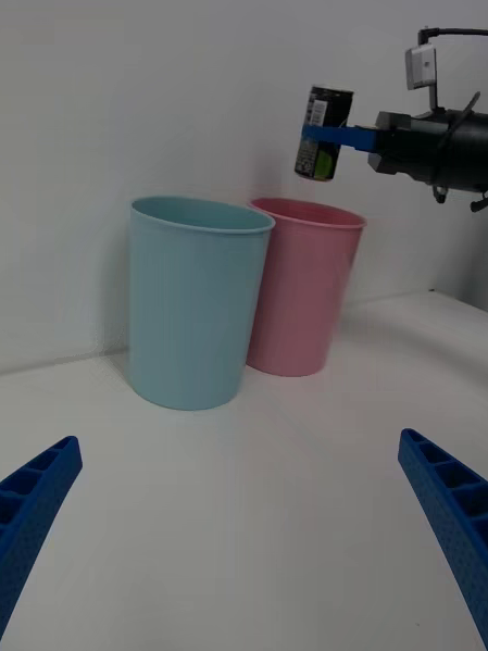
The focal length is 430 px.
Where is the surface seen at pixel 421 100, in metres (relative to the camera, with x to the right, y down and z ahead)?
(0.320, -0.406, 0.763)

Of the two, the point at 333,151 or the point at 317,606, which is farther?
the point at 333,151

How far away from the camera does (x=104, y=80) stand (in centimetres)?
45.4

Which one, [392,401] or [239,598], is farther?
[392,401]

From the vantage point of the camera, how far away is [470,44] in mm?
803

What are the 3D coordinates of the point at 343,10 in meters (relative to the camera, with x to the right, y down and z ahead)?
(0.141, -0.444, 0.595)

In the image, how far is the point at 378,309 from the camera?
877 mm

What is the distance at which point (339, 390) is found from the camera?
0.563 m

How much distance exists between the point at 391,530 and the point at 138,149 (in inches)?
18.83

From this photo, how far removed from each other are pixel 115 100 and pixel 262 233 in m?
0.228

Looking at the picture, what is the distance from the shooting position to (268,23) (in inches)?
21.11

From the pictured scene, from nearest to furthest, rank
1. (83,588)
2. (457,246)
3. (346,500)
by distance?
(83,588), (346,500), (457,246)

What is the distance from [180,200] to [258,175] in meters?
0.139

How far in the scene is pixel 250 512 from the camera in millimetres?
358

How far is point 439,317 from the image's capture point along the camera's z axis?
877 mm

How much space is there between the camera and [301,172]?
1.523 feet

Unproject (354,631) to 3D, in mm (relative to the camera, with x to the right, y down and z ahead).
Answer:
(73, 201, 277)

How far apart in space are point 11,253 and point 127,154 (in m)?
0.172

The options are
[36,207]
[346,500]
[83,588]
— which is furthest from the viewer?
[36,207]

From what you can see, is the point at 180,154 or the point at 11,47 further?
the point at 180,154

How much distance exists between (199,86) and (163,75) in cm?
4.8

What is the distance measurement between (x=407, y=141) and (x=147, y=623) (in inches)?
17.33

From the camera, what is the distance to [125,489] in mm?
363
